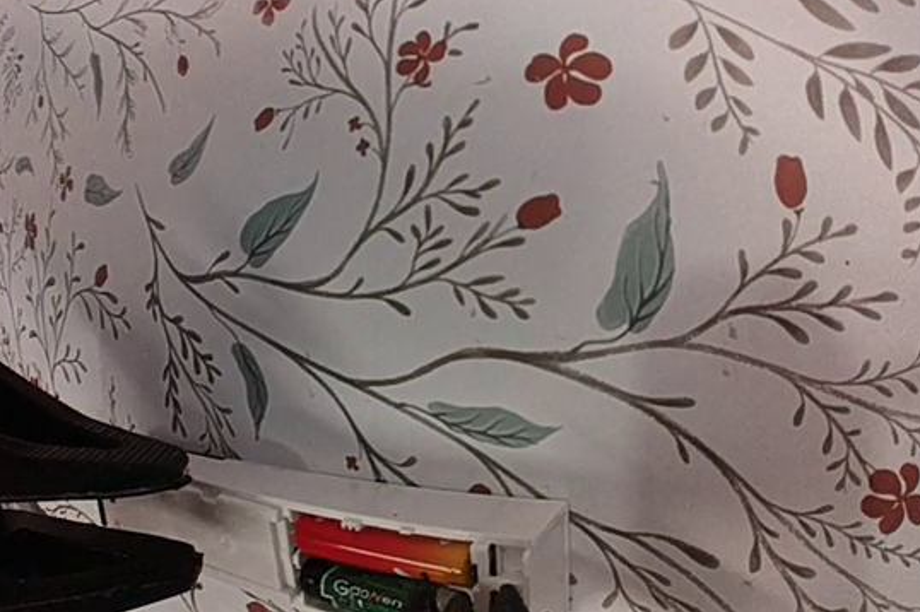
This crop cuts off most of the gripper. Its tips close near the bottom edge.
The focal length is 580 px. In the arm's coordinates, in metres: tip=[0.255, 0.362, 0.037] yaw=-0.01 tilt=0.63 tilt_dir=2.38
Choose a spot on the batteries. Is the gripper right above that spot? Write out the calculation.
Batteries: at (392, 553)
Going straight down, the gripper lands at: (476, 594)
Error right in the image ≈ -0.017 m
Error up in the image ≈ 0.005 m
Image right, in the arm's axes = (cos(yaw), sin(yaw)) = (cos(-0.01), sin(-0.01)) = (1.000, -0.010)
Image up, in the arm's axes = (-sin(yaw), cos(yaw)) = (0.010, 1.000)
Move = error right × image right + error up × image up = -0.017 × (1.000, -0.010) + 0.005 × (0.010, 1.000) = (-0.017, 0.005) m
New position = tip + move = (0.255, 0.362) + (-0.017, 0.005) = (0.238, 0.367) m
Length of the move = √((-0.017)² + 0.005²) = 0.018 m
Lined up (within 0.02 m)? 0.018 < 0.02, so yes
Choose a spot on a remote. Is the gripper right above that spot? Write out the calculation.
Remote: at (221, 523)
Going straight down, the gripper lands at: (476, 594)
Error right in the image ≈ -0.067 m
Error up in the image ≈ 0.000 m
Image right, in the arm's axes = (cos(yaw), sin(yaw)) = (cos(-0.01), sin(-0.01)) = (1.000, -0.010)
Image up, in the arm's axes = (-sin(yaw), cos(yaw)) = (0.010, 1.000)
Move = error right × image right + error up × image up = -0.067 × (1.000, -0.010) + 0.000 × (0.010, 1.000) = (-0.067, 0.001) m
New position = tip + move = (0.255, 0.362) + (-0.067, 0.001) = (0.188, 0.363) m
Length of the move = √((-0.067)² + 0.001²) = 0.067 m
Lined up (within 0.02 m)? 0.067 ≥ 0.02, so no
